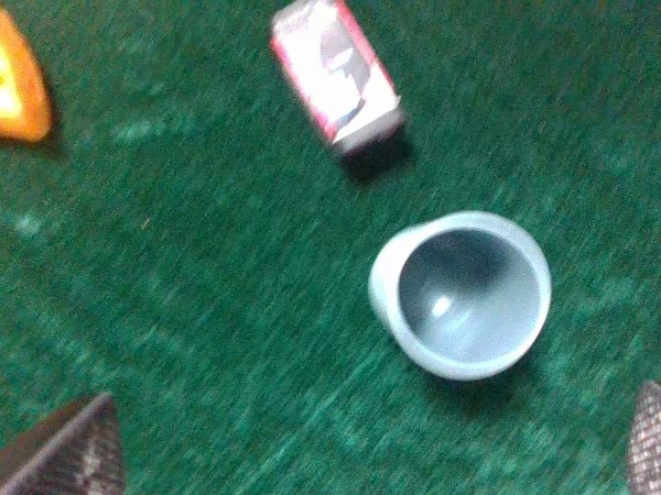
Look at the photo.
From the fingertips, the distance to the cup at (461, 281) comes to 27 centimeters.
